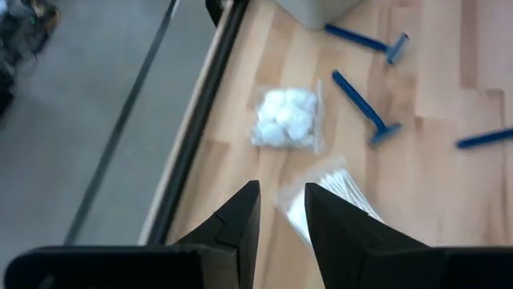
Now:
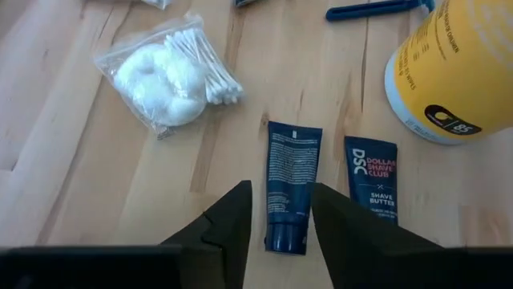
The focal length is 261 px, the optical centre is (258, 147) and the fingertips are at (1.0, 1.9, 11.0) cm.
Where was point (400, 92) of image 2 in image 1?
out of view
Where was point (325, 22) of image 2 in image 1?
[456, 148]
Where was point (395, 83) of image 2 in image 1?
out of view
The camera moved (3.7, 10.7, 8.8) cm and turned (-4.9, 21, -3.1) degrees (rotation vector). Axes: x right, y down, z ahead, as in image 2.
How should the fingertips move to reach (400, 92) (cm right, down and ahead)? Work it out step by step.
In image 1: out of view, so can't triangulate
Estimated depth ≈ 21.7 cm
Right of the camera = (x - centre x) * depth / focal length = (400 - 258) * 21.7 / 261 = 11.8 cm
Down from the camera = (y - centre y) * depth / focal length = (92 - 147) * 21.7 / 261 = -4.6 cm
From the fingertips = (right, down, depth) - fingertips = (11.8, -4.6, 21.7) - (1.0, 1.9, 11.0) = (10.8, -6.5, 10.7) cm
If I closed now, would that point be between the fingertips? no
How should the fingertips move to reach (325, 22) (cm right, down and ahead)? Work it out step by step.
In image 1: (456, 148)
Lens distortion: small
Corrected for the turn = (456, 148) rotated by (4.9, -21, 3.1) degrees = (334, 134)
Shift in y = 134 - 22 = 112 px
Pixels from centre = 134 - 147 = -13 px
Depth = (focal length * move down - pixels from centre * move ahead) / shift = (261 * 10.7 - (-13) * 8.8) / 112 = (2792.7 - (-114.4)) / 112 = 2907.1 / 112 = 26.0 cm
Right of the camera = (x - centre x) * depth / focal length = (325 - 258) * 26.0 / 261 = 6.7 cm
Down from the camera = (y - centre y) * depth / focal length = (22 - 147) * 26.0 / 261 = -12.5 cm
From the fingertips = (right, down, depth) - fingertips = (6.7, -12.5, 26.0) - (1.0, 1.9, 11.0) = (5.7, -14.4, 15.0) cm
If I closed now, would that point be between the fingertips? no
